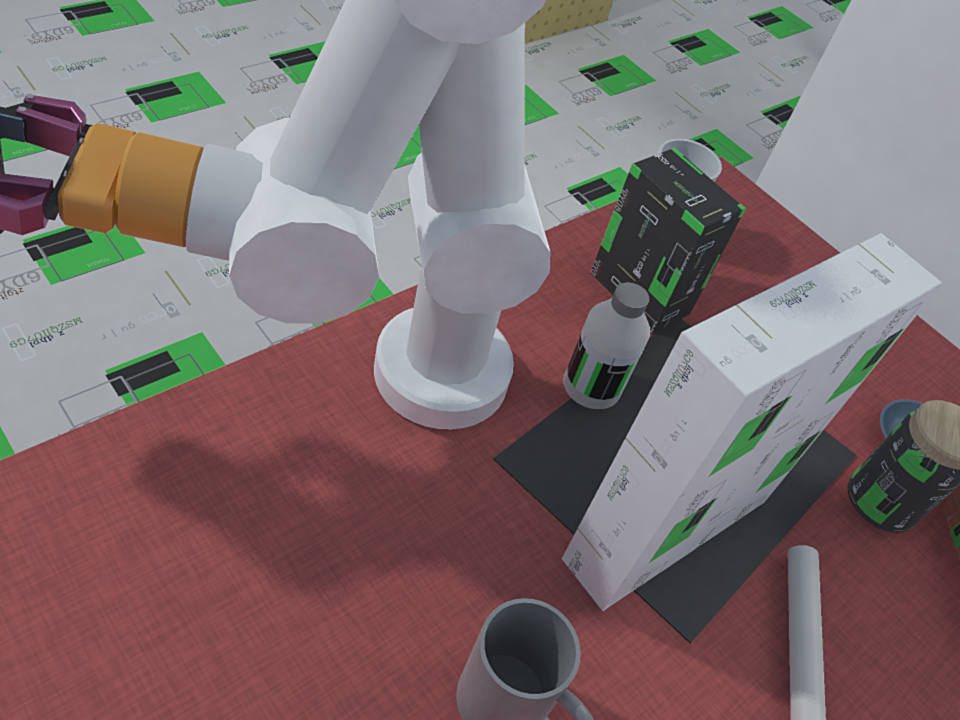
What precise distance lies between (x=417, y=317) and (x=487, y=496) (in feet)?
0.54

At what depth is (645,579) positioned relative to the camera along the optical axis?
734mm

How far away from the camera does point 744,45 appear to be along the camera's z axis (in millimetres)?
2821

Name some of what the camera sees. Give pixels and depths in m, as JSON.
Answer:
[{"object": "box", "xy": [742, 411], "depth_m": 0.524}]

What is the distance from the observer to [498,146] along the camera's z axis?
1.975 feet

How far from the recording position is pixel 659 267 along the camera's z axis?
2.901ft

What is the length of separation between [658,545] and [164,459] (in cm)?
40.1

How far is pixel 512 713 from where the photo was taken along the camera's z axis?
23.37 inches

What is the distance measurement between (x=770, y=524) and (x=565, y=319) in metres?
0.28

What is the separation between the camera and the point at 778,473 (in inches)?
29.59

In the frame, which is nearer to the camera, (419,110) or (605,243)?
(419,110)

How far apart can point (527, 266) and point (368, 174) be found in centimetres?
15.4

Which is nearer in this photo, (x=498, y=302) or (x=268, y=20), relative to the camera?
(x=498, y=302)

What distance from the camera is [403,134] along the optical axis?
0.56 metres

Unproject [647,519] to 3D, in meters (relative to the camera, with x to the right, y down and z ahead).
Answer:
(0.116, 0.110, 0.625)

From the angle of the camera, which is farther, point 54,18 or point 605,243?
point 54,18

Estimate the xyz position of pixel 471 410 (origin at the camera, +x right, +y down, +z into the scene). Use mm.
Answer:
(-7, 44, 791)

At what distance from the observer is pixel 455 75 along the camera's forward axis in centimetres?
55.4
